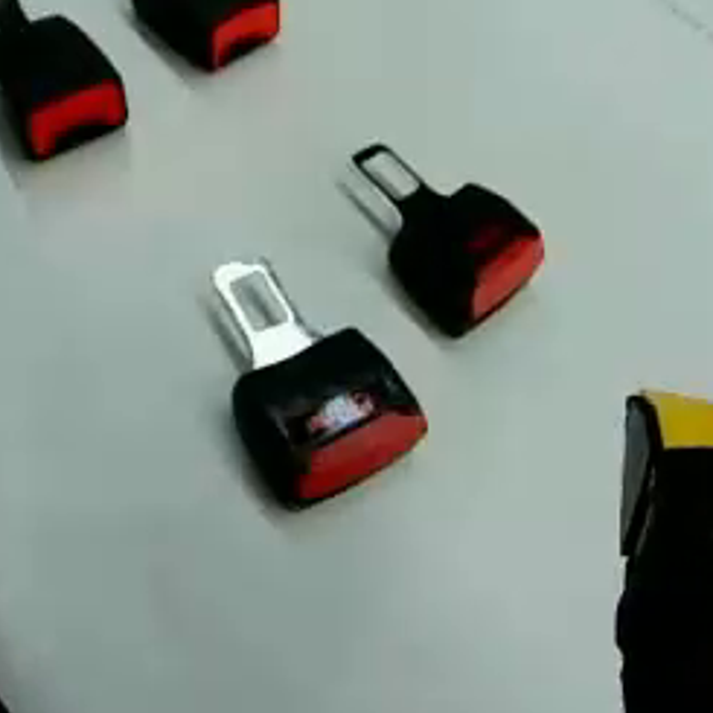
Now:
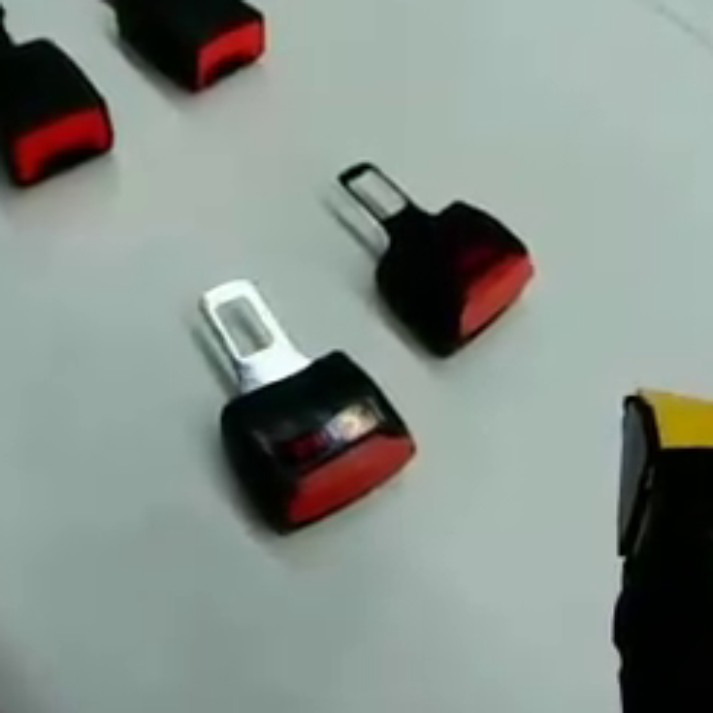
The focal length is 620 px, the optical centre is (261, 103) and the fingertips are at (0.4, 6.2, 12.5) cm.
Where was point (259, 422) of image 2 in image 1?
[272, 398]
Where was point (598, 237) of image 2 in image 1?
[607, 224]
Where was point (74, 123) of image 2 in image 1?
[88, 99]
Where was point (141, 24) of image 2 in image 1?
[156, 4]
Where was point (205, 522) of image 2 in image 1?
[213, 501]
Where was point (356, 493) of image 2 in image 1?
[367, 470]
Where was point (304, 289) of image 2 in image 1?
[315, 267]
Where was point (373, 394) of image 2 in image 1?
[386, 371]
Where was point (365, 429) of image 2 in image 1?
[376, 406]
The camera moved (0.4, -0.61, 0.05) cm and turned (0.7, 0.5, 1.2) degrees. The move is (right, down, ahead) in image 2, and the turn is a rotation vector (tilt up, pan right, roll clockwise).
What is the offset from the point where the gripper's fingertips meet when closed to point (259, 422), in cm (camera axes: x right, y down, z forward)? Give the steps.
Same point in image 1: (272, 398)
Lens distortion: too large to triangulate
Depth ≈ 17.4 cm
Right of the camera ≈ 0.0 cm
Down from the camera ≈ 9.9 cm
Offset = (right, down, depth) - fingertips = (0.0, 9.9, 17.4) - (0.4, 6.2, 12.5) = (-0.4, 3.7, 4.9) cm
Is that point where the fingertips would close? no
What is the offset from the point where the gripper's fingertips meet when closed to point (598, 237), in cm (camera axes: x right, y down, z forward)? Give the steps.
Same point in image 1: (607, 224)
Lens distortion: too large to triangulate
Depth ≈ 26.5 cm
Right of the camera ≈ 16.4 cm
Down from the camera ≈ 6.5 cm
Offset = (right, down, depth) - fingertips = (16.4, 6.5, 26.5) - (0.4, 6.2, 12.5) = (16.0, 0.3, 14.0) cm
Is that point where the fingertips would close? no
